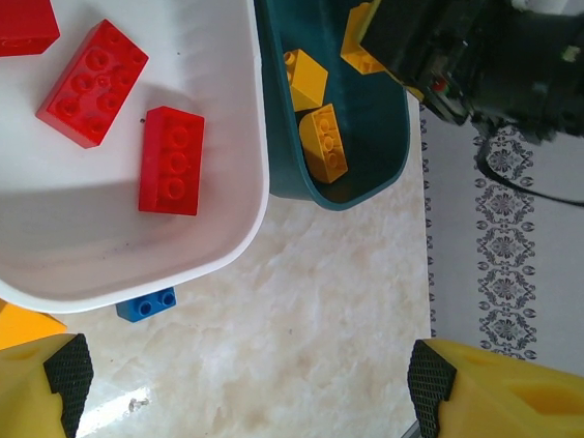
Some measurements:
[request] Where does the held brick near [354, 33] sit, left or right, with respect to the gripper?
[reply] right
[request] Along the approach axis, how far is the held brick near [354, 33] ahead of the jaws? (in mm)
[reply] 245 mm
[request] Homework: in the wrist camera image, how far above or below the gripper axis is the held brick near [354, 33]? (in mm)
[reply] 57 mm up
